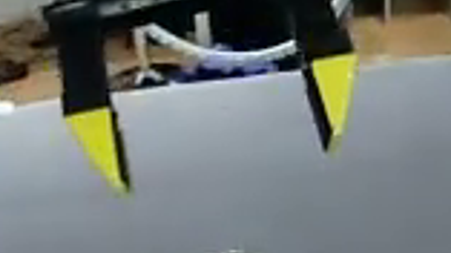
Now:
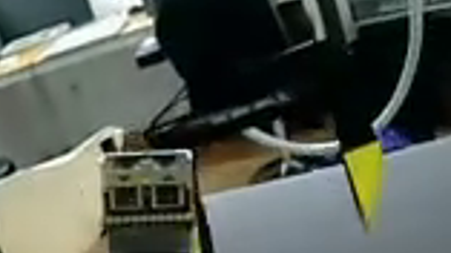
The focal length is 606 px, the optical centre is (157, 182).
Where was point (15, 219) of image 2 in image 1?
out of view
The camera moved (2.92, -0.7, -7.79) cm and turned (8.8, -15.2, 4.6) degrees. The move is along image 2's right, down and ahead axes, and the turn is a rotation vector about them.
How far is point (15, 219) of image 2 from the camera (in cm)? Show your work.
Match in image 1: out of view, so can't triangulate
Depth by eye ≈ 155.7 cm
